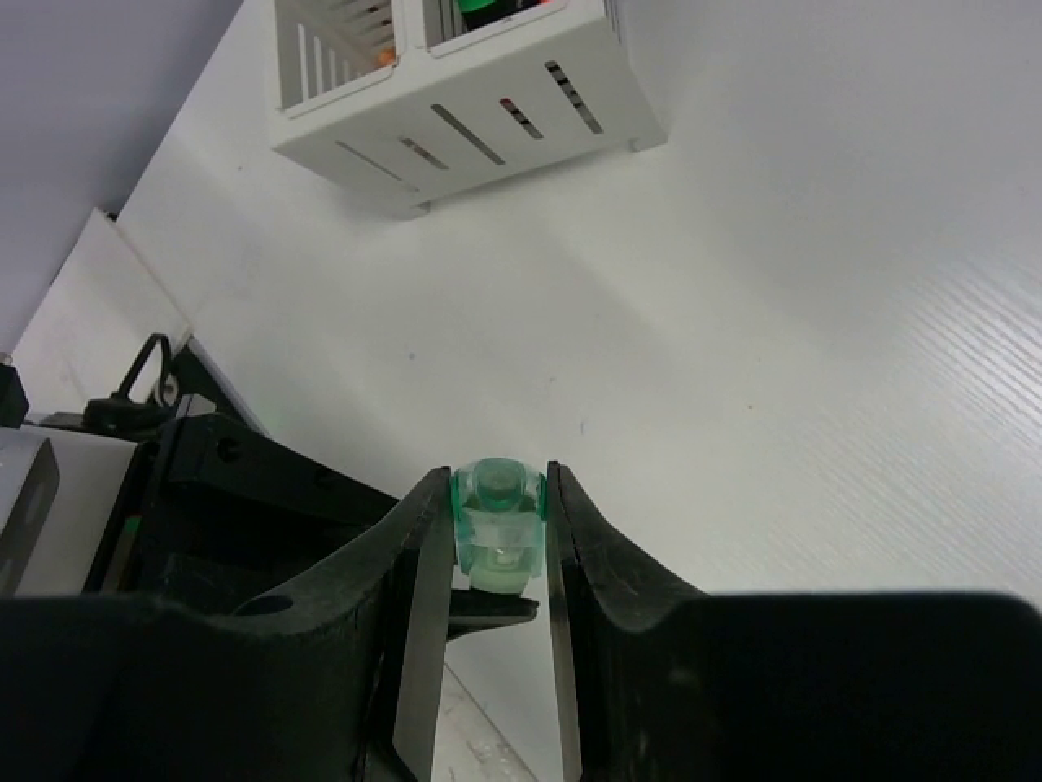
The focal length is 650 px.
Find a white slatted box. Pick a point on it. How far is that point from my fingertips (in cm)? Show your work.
Where the fingertips would meet: at (501, 479), depth ≈ 14.9 cm
White slatted box: at (414, 109), depth ≈ 32.0 cm
Ahead = object depth - fingertip depth = 32.0 - 14.9 = 17.1 cm
Right of the fingertips ≈ -5.0 cm
Down from the fingertips ≈ -16.2 cm
Distance = √(ahead² + right² + down²) = √(17.1² + (-5.0)² + (-16.2)²) = 24.1 cm
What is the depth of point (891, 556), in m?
0.328
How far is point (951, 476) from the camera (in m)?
0.318
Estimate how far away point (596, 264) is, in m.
0.399
